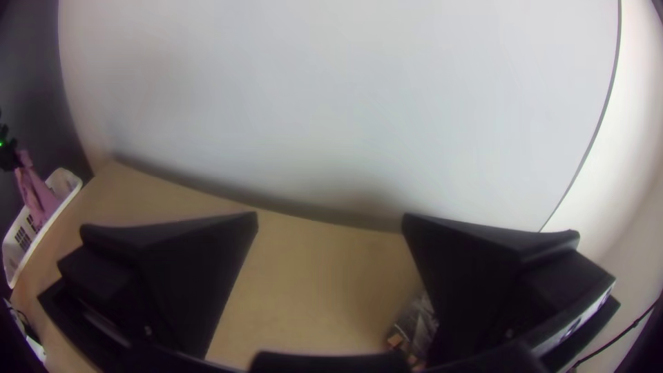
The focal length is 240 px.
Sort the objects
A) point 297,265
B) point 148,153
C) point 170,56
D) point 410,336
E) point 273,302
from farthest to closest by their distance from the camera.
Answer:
point 148,153
point 170,56
point 297,265
point 273,302
point 410,336

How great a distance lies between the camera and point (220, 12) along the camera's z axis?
399mm

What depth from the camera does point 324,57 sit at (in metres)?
0.43

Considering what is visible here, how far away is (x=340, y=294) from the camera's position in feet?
1.16

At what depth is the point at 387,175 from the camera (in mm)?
550

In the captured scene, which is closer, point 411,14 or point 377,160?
point 411,14

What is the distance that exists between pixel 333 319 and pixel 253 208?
0.30m

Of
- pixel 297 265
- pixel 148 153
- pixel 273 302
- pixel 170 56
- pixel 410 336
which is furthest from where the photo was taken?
pixel 148 153

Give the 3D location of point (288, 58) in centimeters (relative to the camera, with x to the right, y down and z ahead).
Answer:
(-8.8, -20.1, 44.2)

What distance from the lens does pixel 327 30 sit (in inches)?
15.74

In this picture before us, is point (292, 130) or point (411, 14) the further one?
point (292, 130)

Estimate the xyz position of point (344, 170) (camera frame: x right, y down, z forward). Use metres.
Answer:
(0.030, 0.028, 0.563)

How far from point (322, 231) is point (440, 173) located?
302mm

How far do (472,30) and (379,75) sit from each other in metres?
0.21

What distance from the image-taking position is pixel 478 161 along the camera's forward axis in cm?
48.1

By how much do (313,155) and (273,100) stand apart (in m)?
0.16

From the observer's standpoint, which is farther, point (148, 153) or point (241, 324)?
point (148, 153)

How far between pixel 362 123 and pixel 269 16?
29.5 centimetres

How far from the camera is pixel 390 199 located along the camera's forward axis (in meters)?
0.59

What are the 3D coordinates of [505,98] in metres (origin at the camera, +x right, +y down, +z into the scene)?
(0.365, -0.126, 0.390)

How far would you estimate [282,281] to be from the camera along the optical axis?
14.43 inches

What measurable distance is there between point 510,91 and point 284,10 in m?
0.49

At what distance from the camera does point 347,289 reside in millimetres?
363
